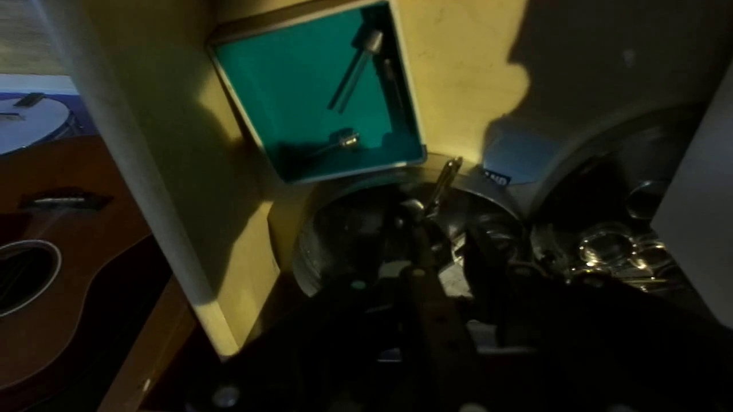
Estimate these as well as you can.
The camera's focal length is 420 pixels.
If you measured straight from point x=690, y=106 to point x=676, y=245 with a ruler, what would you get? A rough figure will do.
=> 2 inches
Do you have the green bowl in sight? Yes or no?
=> no
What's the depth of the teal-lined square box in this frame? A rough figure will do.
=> 7 inches
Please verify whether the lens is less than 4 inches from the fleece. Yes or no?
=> The camera can't see the fleece from here.
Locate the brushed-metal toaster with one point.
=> I'd need a view that shows the brushed-metal toaster, and this one doesn't.
